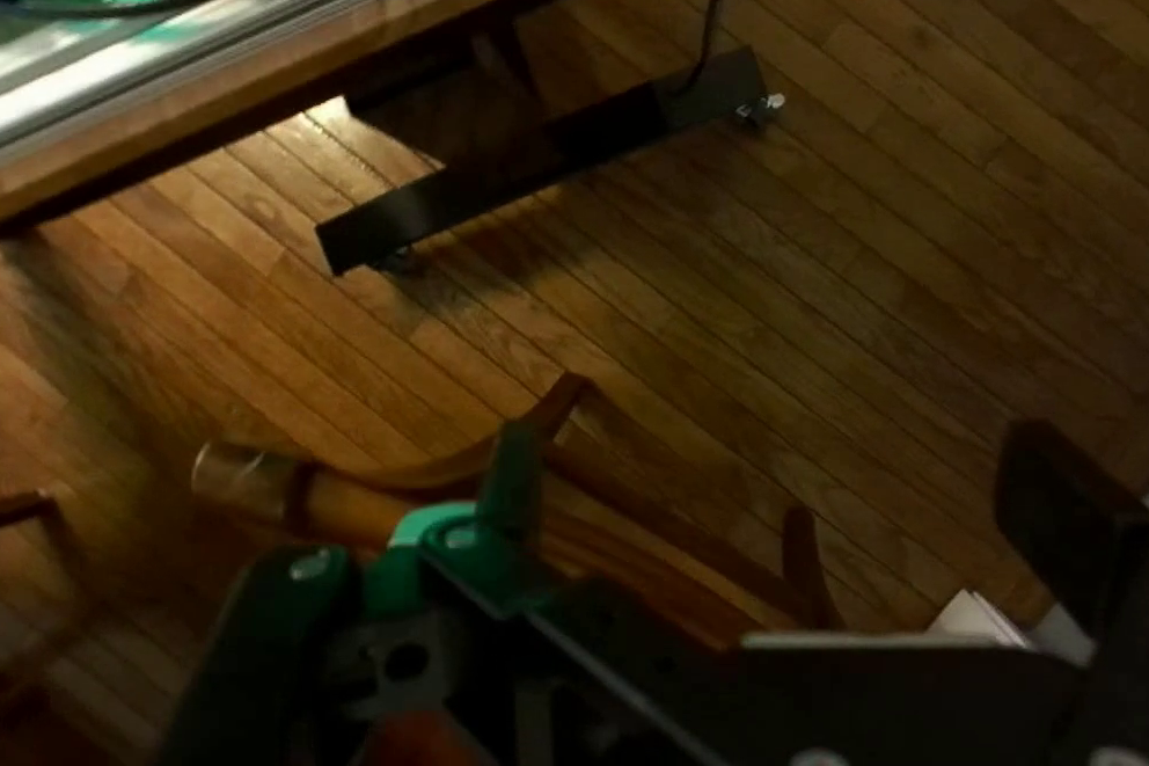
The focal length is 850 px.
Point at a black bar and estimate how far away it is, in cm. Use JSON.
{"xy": [641, 115], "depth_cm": 112.2}
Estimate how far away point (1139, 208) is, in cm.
121.5
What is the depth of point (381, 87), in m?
0.580
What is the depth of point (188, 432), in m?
1.344
